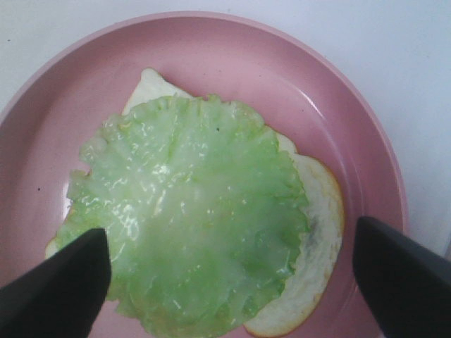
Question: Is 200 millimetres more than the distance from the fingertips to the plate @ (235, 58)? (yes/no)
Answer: Yes.

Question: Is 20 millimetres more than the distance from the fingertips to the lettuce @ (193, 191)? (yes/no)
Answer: No.

